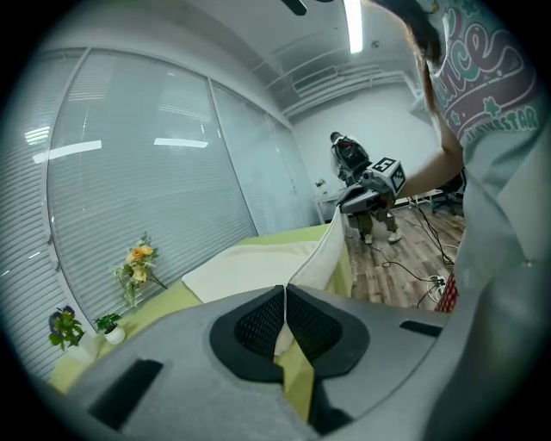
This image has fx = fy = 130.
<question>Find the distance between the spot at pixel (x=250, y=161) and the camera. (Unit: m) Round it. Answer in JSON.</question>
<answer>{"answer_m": 1.13}</answer>
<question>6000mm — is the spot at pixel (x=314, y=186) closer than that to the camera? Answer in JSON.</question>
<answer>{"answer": true}</answer>
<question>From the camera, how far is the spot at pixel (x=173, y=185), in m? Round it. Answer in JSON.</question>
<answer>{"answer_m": 0.54}</answer>
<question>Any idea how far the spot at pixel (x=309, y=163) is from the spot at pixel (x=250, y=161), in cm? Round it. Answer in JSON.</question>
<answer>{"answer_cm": 192}</answer>
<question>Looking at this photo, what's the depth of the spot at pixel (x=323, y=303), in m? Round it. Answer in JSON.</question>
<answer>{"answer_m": 0.08}</answer>
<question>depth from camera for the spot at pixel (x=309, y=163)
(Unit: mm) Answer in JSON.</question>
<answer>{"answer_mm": 2659}</answer>
